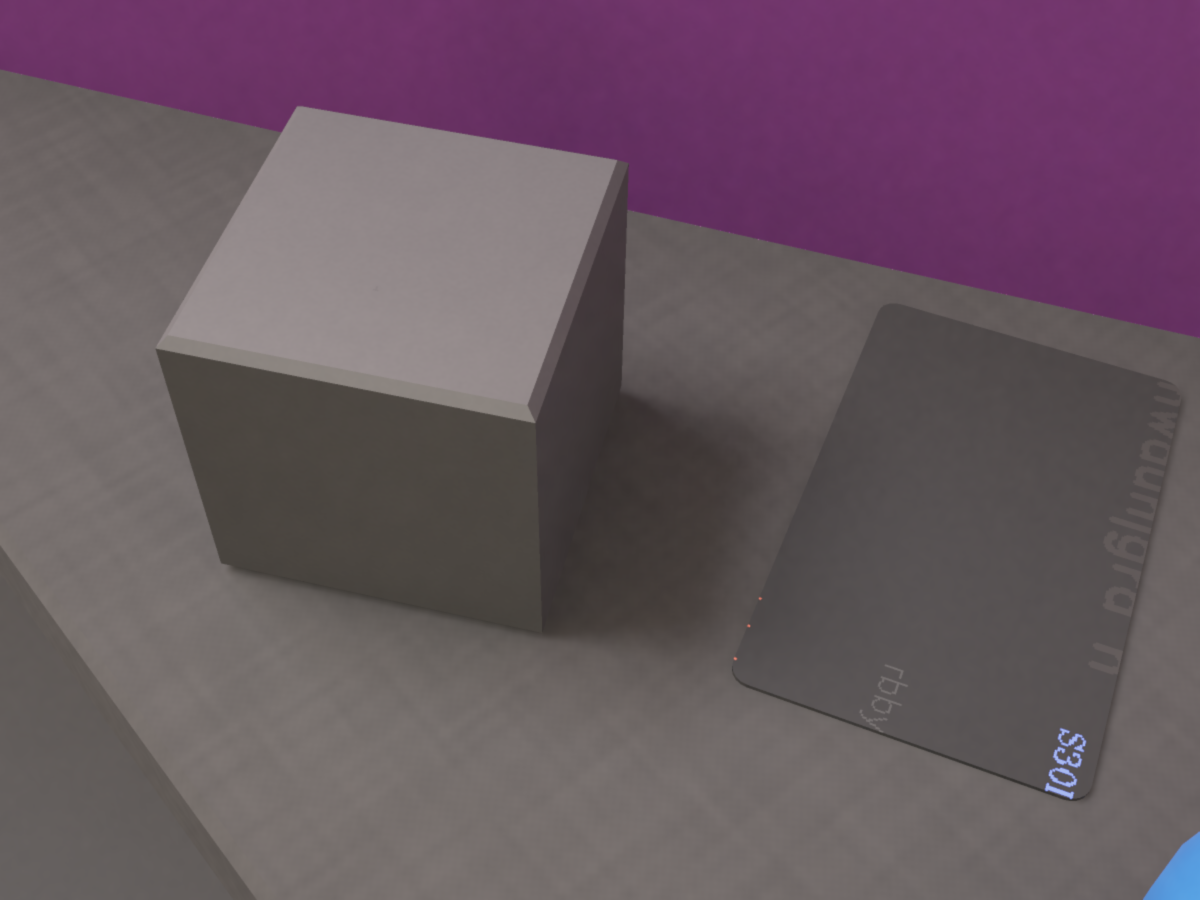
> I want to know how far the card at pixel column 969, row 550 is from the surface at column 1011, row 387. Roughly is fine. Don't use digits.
Thirty-seven millimetres.
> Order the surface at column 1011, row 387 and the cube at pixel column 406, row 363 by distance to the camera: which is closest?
The cube at pixel column 406, row 363.
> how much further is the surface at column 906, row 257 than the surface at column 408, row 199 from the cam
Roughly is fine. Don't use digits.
Sixty-four millimetres.
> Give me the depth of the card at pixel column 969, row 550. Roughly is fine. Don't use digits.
Two hundred forty-eight millimetres.
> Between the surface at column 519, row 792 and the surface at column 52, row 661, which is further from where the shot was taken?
The surface at column 52, row 661.
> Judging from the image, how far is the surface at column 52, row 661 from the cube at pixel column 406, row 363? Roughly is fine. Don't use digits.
One thousand one hundred fifty millimetres.
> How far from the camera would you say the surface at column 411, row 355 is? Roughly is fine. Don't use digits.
Two hundred four millimetres.
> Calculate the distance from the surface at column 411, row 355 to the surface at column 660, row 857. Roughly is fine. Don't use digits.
Seventy-seven millimetres.
